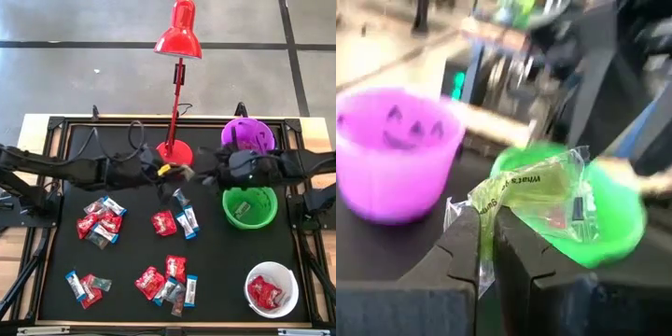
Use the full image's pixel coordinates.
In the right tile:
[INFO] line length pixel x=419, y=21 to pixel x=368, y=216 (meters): 4.398
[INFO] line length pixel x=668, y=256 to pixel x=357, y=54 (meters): 3.406
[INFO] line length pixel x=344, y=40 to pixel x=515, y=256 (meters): 3.965
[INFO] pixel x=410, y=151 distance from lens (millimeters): 493
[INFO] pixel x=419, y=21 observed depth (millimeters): 4104
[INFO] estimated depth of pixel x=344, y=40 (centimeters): 325.0
